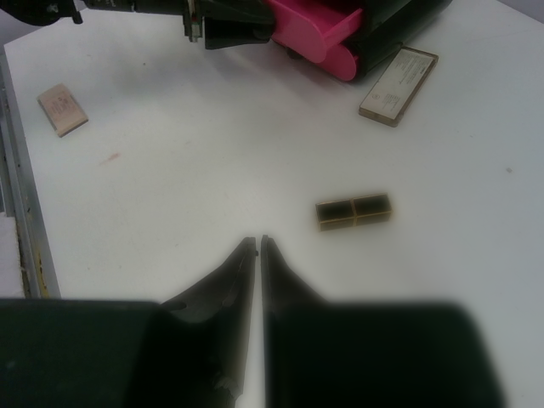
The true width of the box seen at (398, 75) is 5.0 cm.
